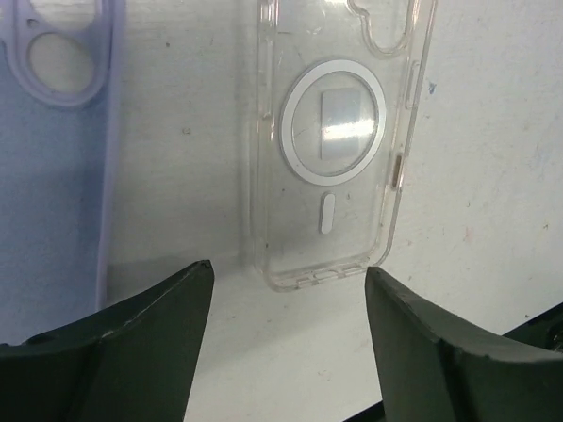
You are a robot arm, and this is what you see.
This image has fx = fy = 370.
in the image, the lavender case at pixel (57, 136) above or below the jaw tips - above
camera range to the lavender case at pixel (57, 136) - 12 cm
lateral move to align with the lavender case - 7 cm to the left
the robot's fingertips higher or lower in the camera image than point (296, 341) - higher
